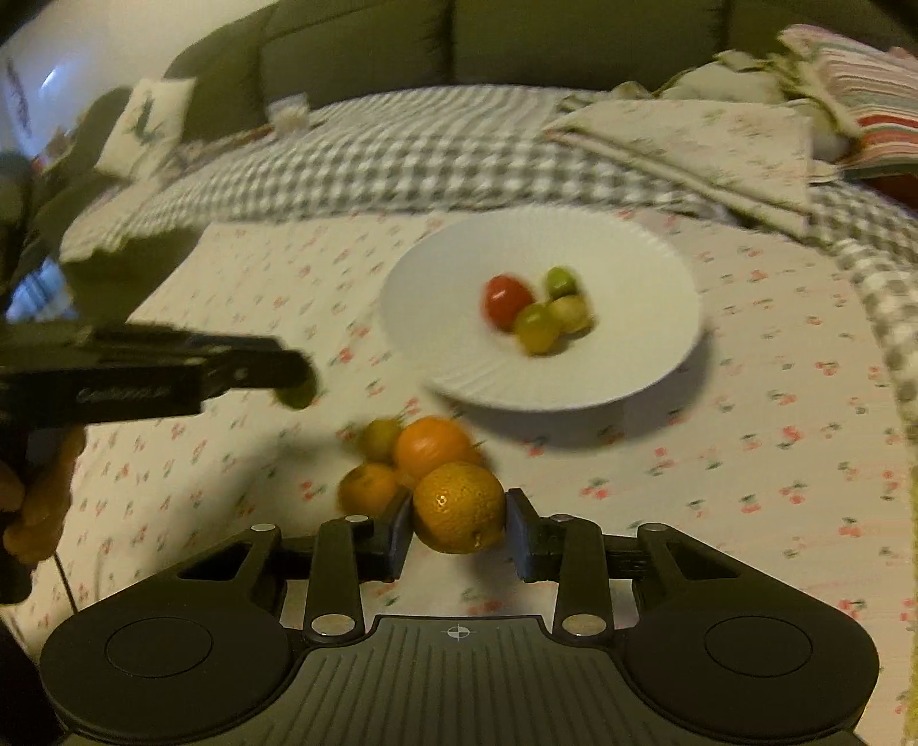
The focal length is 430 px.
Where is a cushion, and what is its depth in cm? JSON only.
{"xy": [326, 50], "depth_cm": 78.0}
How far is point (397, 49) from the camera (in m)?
0.74
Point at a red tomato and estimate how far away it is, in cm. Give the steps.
Position in the image: (508, 296)
Opposite edges: (488, 320), (520, 281)
Size in pixels = √((520 − 488)² + (320 − 281)²) = 50 px
Real size ≈ 3.4 cm
Distance from the camera = focal length × real size / size in pixels = 430 × 3.4 / 50 = 29.2 cm
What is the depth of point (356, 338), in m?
0.32
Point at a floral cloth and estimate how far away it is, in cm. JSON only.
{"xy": [769, 449], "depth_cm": 19.7}
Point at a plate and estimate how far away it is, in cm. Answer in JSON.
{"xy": [638, 286], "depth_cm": 27.6}
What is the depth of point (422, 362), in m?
0.24
